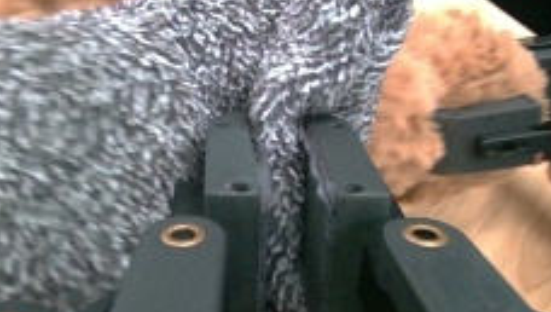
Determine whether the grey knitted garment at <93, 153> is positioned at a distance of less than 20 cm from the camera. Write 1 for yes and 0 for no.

1

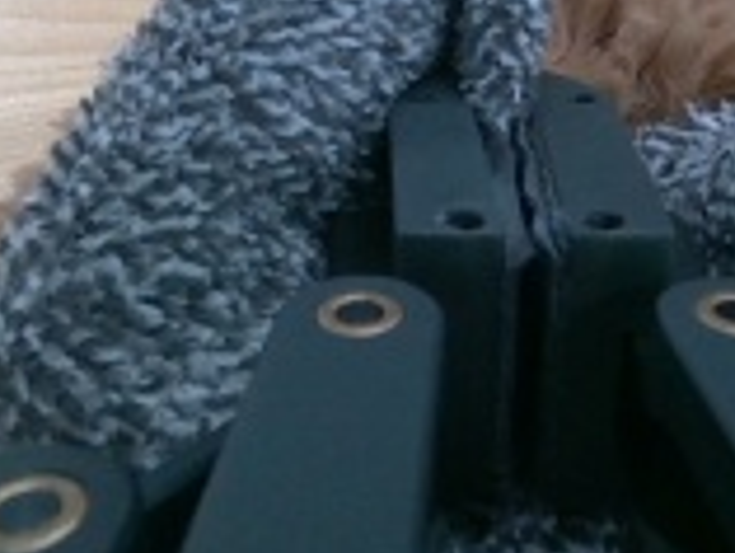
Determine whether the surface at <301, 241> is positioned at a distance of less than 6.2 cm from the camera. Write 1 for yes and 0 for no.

0

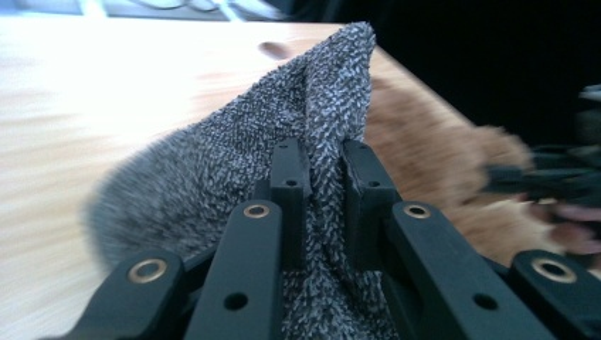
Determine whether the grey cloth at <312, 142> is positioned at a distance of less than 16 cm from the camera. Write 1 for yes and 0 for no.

1

